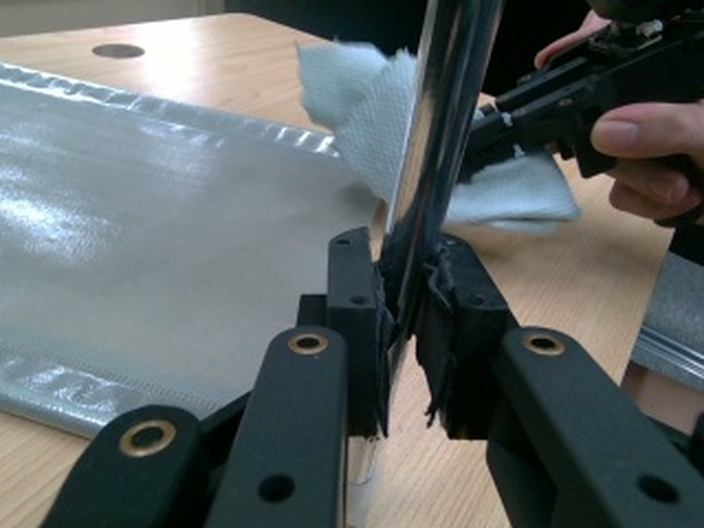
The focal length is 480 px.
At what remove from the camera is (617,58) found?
21.7 centimetres

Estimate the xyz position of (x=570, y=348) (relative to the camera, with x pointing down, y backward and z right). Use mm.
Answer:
(13, -73, 33)

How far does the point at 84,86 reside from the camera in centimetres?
39.2

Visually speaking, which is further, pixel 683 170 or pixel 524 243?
pixel 524 243

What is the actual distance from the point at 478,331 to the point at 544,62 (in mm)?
247

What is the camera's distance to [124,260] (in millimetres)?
235

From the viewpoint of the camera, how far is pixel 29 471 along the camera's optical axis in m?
0.151

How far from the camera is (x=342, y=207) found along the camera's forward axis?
0.301 metres

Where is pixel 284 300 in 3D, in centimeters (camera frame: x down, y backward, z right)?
(1.7, -22.9, -3.2)

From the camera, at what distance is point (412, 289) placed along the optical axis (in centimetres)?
9.7

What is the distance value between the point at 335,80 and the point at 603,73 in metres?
0.128

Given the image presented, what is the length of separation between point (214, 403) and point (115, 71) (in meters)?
0.384

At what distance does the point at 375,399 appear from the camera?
0.082 meters

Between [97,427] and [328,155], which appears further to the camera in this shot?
[328,155]

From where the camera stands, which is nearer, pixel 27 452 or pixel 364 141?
pixel 27 452

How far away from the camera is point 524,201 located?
24.6 cm

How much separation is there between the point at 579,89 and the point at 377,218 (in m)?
0.130
